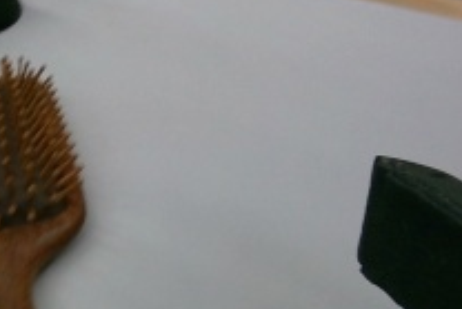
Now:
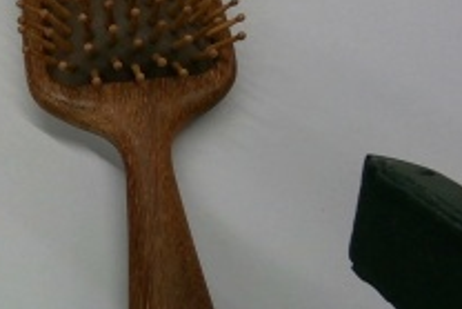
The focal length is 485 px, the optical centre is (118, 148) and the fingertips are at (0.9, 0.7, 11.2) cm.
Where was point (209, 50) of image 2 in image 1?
[56, 195]
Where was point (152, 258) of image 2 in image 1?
out of view
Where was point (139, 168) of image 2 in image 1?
[0, 303]
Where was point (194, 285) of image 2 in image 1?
out of view
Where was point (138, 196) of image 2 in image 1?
out of view
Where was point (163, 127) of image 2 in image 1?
[21, 266]
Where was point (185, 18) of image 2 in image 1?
[36, 174]
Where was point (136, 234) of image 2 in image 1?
out of view
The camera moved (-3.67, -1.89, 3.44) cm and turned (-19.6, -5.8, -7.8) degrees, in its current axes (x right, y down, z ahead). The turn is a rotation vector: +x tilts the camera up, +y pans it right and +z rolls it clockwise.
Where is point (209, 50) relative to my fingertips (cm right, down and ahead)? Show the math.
Same point in image 1: (56, 195)
Lens distortion: small
Without the rotation = (56, 195) rotated by (19.6, 5.8, 7.8) degrees = (110, 21)
Shift in x = 110 - 209 = -99 px
Pixels from centre = 110 - 118 = -8 px
Depth = (focal length · move right - pixels from centre · move ahead) / shift = (485 · (-3.67) - (-8) · 3.44) / (-99) = (-1779.95 - (-27.52)) / (-99) = -1752.43 / (-99) = 17.7 cm
Right of the camera = (x - centre x) · depth / focal length = (209 - 118) · 17.7 / 485 = 3.3 cm
Down from the camera = (y - centre y) · depth / focal length = (50 - 148) · 17.7 / 485 = -3.6 cm
Offset = (right, down, depth) - fingertips = (3.3, -3.6, 17.7) - (0.9, 0.7, 11.2) = (2.4, -4.3, 6.5) cm
If I closed now, would that point be between the fingertips? no
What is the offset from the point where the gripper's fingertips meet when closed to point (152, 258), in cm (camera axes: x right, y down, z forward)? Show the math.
Same point in image 1: out of view, so can't triangulate
Depth ≈ 15.0 cm
Right of the camera = (x - centre x) · depth / focal length = (152 - 118) · 15.0 / 485 = 1.1 cm
Down from the camera = (y - centre y) · depth / focal length = (258 - 148) · 15.0 / 485 = 3.4 cm
Offset = (right, down, depth) - fingertips = (1.1, 3.4, 15.0) - (0.9, 0.7, 11.2) = (0.2, 2.7, 3.8) cm
If I closed now, would that point be between the fingertips? no
